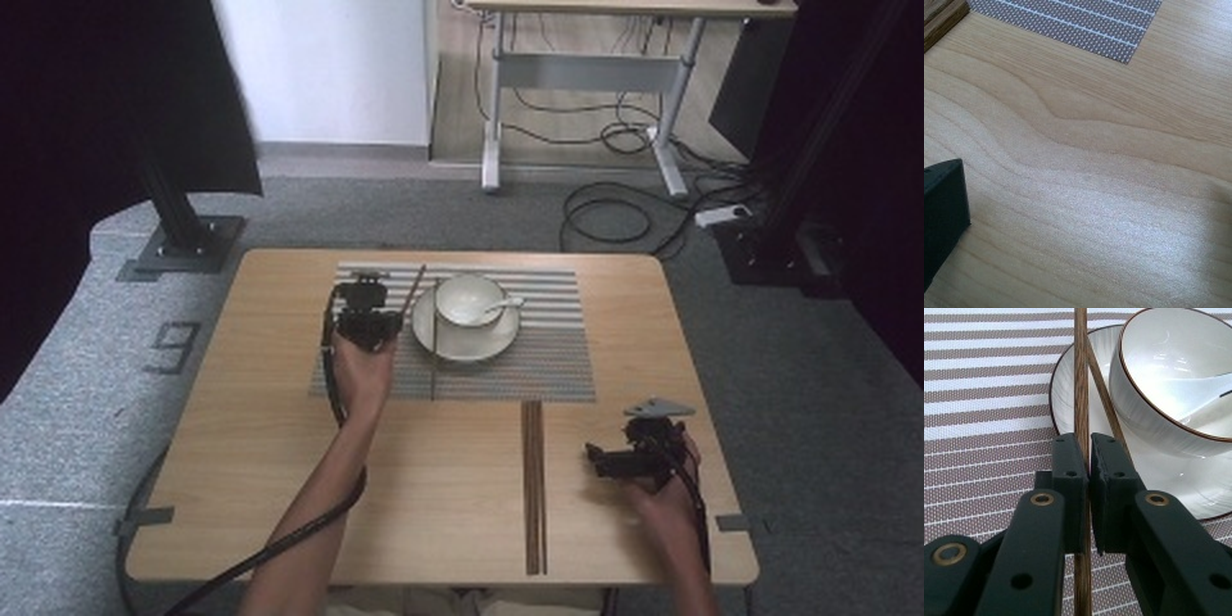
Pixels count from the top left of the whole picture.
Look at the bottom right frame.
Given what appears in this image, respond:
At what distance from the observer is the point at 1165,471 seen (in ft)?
0.738

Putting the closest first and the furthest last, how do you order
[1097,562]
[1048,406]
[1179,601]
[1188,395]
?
[1179,601] < [1097,562] < [1188,395] < [1048,406]

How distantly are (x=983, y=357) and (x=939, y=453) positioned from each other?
0.325ft

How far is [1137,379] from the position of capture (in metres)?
0.217

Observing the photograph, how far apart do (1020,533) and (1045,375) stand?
209 millimetres

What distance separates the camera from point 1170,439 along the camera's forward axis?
6.75 inches

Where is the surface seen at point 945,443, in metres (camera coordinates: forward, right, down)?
(0.202, -0.099, -0.014)

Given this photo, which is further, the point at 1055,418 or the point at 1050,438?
the point at 1050,438

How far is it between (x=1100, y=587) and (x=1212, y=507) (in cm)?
9.7

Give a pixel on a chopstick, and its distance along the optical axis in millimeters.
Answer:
(1082, 385), 122 millimeters

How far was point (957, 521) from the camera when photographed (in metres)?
0.182

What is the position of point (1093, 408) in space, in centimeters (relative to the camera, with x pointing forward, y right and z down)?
(23.5, 1.3, -4.5)

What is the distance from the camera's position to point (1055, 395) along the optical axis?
209mm

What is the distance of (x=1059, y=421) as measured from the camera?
20.1 cm

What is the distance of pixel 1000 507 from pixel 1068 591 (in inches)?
2.81

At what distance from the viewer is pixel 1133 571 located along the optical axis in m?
0.078

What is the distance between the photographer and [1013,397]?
0.761 ft

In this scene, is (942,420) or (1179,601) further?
(942,420)
